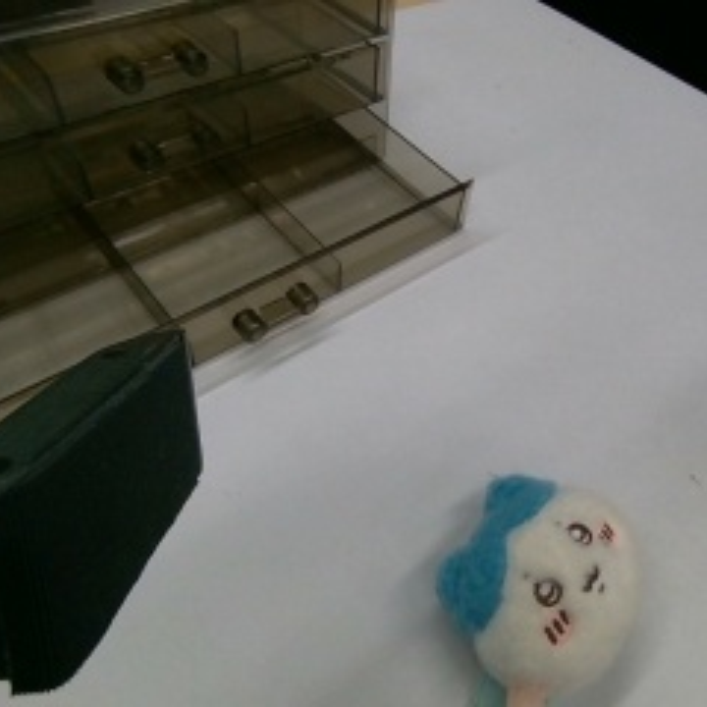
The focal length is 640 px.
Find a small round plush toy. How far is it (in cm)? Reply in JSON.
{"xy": [540, 584], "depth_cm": 17.9}
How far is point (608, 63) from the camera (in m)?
0.474
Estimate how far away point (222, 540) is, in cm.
21.0
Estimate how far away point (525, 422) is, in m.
0.256
